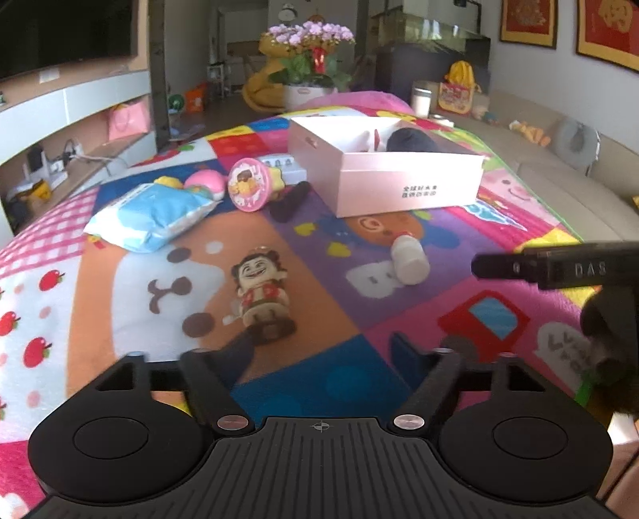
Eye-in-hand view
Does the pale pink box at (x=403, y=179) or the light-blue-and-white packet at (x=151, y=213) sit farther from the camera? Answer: pale pink box
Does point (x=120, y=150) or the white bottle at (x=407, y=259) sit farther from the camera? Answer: point (x=120, y=150)
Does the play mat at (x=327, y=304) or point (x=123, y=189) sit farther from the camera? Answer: point (x=123, y=189)
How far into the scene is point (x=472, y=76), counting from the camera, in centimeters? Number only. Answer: 185.4
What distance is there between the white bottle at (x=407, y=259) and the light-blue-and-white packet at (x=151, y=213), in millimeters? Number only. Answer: 209
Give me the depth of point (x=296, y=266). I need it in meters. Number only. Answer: 0.238
